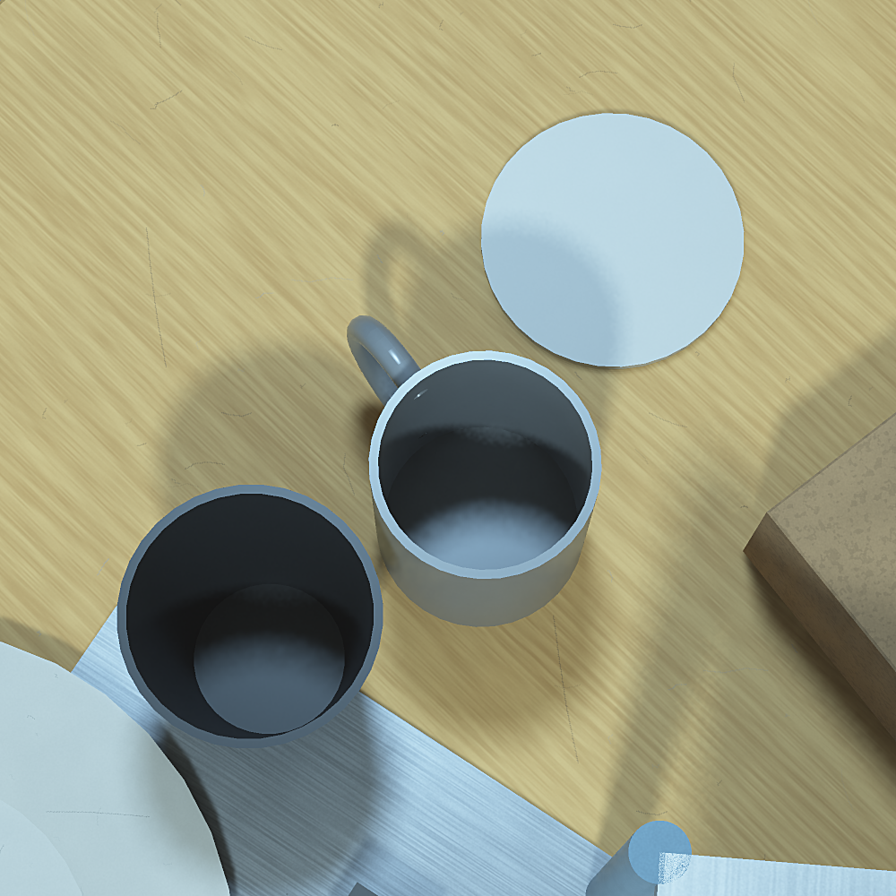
(1) The cup at 249,616 closer than 200 centimeters to the lens? (yes/no)
Solution: yes
(2) The mug at 477,478 closer than 60 centimeters to the lens? (yes/no)
Solution: no
(3) The coaster at 612,241 closer than 70 centimeters to the lens? (yes/no)
Solution: no
(4) Point 673,311 closer than 200 centimeters to the lens? (yes/no)
Solution: yes
